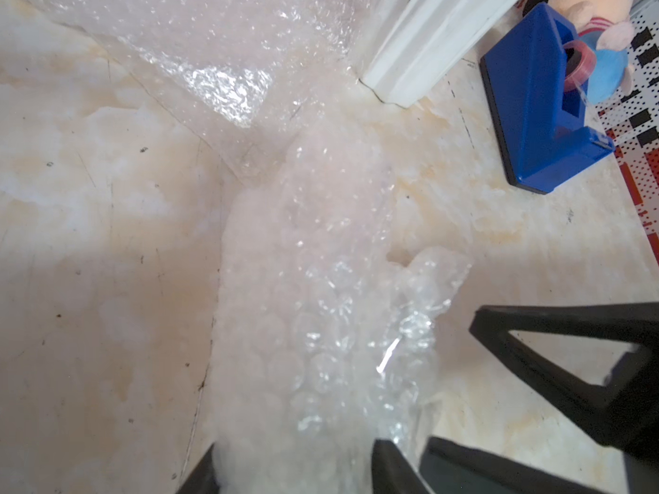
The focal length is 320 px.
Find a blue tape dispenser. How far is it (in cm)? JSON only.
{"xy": [547, 97], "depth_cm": 28.8}
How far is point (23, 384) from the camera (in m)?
0.12
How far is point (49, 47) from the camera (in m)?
0.16
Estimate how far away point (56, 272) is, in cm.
13.5
